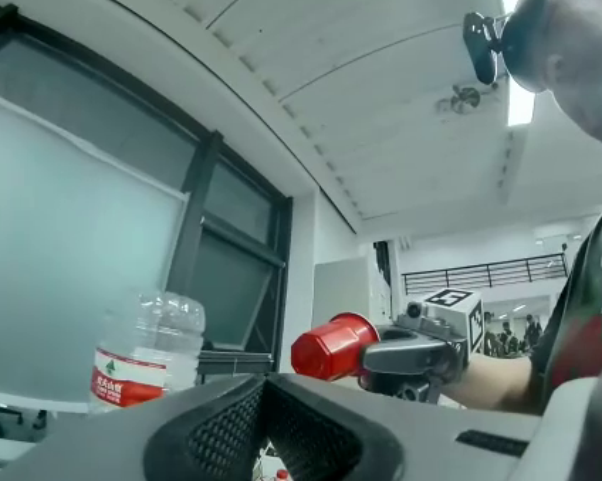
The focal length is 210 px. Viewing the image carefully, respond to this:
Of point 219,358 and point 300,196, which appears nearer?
point 219,358

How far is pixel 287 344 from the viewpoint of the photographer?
1486 millimetres

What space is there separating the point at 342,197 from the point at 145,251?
204.2cm

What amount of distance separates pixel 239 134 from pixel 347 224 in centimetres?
164.5

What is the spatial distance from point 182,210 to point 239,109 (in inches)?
29.68

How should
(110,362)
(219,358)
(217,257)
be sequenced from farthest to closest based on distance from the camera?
1. (217,257)
2. (219,358)
3. (110,362)

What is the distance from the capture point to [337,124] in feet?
5.647

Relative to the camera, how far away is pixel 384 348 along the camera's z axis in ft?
0.621

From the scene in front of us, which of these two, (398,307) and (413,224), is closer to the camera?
(413,224)

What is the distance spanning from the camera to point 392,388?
212 mm

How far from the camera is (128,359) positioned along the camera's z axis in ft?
0.926

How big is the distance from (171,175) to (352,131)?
57.34 inches

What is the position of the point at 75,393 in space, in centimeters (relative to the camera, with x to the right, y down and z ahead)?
(-92.9, 62.6, 45.0)

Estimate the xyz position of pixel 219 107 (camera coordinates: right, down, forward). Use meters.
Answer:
(-0.490, -0.886, 1.243)

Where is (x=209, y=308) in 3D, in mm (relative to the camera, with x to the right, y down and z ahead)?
(-589, 438, 1255)

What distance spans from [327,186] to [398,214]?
3.822 feet

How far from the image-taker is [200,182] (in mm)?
1213

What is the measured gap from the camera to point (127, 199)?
0.876 metres

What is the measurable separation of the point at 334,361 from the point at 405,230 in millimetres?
2778

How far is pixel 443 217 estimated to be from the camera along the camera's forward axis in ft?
8.015

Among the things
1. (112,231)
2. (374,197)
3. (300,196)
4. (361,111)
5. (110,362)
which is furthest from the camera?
(374,197)

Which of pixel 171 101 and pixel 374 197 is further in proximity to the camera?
pixel 374 197

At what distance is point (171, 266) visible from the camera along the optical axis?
980mm
